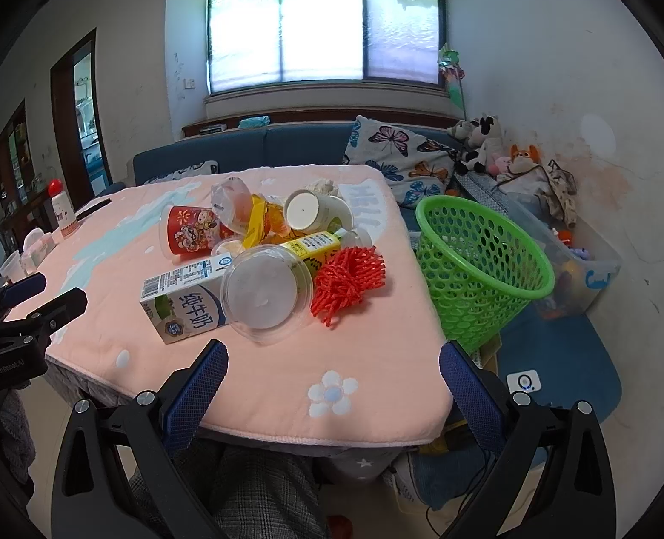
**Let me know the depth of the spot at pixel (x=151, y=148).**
142.9 centimeters.

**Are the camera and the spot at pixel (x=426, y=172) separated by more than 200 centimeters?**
Nope.

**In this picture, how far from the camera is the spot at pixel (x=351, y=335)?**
25.8 centimeters.

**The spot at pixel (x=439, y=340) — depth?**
24.9 centimeters.

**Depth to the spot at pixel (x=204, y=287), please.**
22.9 centimeters.

